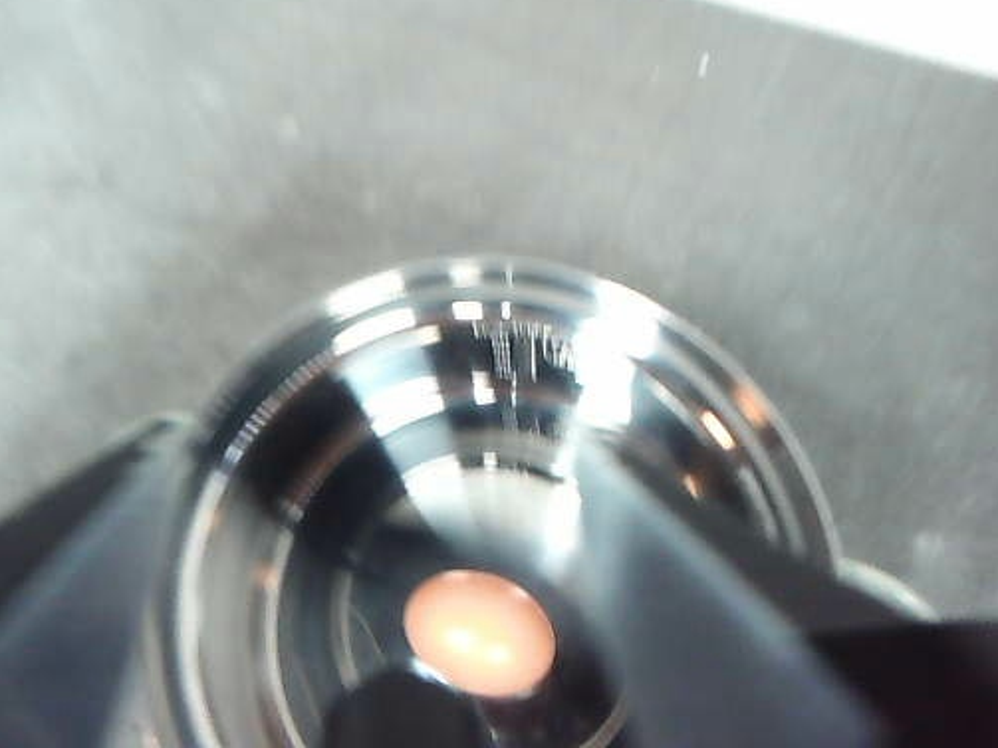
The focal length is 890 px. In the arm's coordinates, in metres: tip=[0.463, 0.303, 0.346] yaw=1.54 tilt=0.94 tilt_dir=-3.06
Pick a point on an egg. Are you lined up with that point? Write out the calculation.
Egg: pixel (477, 631)
Going straight down, the gripper lands at: (476, 698)
Gap right in the image ≈ 0.001 m
Gap up in the image ≈ 0.026 m
Image right, in the arm's axes = (cos(yaw), sin(yaw)) = (cos(1.54), sin(1.54)) = (0.031, 1.000)
Image up, in the arm's axes = (-sin(yaw), cos(yaw)) = (-1.000, 0.031)
Move = gap right × image right + gap up × image up = 0.001 × (0.031, 1.000) + 0.026 × (-1.000, 0.031) = (-0.026, 0.002) m
Goal = tip + move = (0.463, 0.303) + (-0.026, 0.002) = (0.437, 0.305) m
Length of the move = √((-0.026)² + 0.002²) = 0.026 m
Lined up (within 0.02 m)? 0.026 ≥ 0.02, so no
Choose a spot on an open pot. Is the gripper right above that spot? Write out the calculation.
Open pot: pixel (512, 473)
Going straight down, the gripper lands at: (476, 698)
Gap right in the image ≈ 0.021 m
Gap up in the image ≈ 0.096 m
Image right, in the arm's axes = (cos(yaw), sin(yaw)) = (cos(1.54), sin(1.54)) = (0.031, 1.000)
Image up, in the arm's axes = (-sin(yaw), cos(yaw)) = (-1.000, 0.031)
Move = gap right × image right + gap up × image up = 0.021 × (0.031, 1.000) + 0.096 × (-1.000, 0.031) = (-0.095, 0.024) m
Goal = tip + move = (0.463, 0.303) + (-0.095, 0.024) = (0.368, 0.327) m
Length of the move = √((-0.095)² + 0.024²) = 0.098 m
Lined up (within 0.02 m)? 0.098 ≥ 0.02, so no
